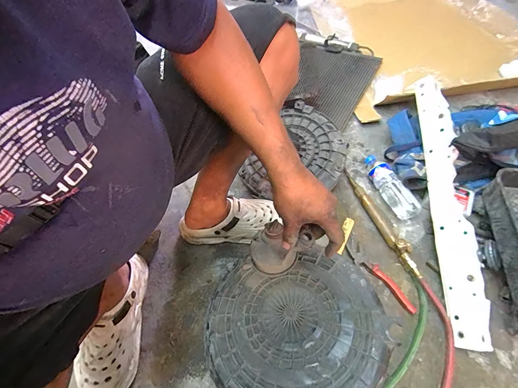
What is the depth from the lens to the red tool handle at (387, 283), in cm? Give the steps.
Edge pixels: (365, 262), (415, 313)
True size parallel to the image plane ~ 17.0 cm
Size in pixels = sqrt((415 - 365)**2 + (313 - 262)**2) = 71 px
Focal length ~ 260 px
Distance from the camera = focal length * true size / size in pixels = 260 * 17.0 / 71 = 62.3 cm
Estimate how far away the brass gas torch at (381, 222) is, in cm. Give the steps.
Edge pixels: (345, 170), (420, 277)
True size parallel to the image plane ~ 35.1 cm
Size in pixels = sqrt((420 - 345)**2 + (277 - 170)**2) = 131 px
Distance from the camera = focal length * true size / size in pixels = 260 * 35.1 / 131 = 69.7 cm
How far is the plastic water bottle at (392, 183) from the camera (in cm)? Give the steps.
Edge pixels: (366, 157), (413, 217)
True size parallel to the image plane ~ 22.2 cm
Size in pixels = sqrt((413 - 366)**2 + (217 - 157)**2) = 76 px
Distance from the camera = focal length * true size / size in pixels = 260 * 22.2 / 76 = 75.9 cm
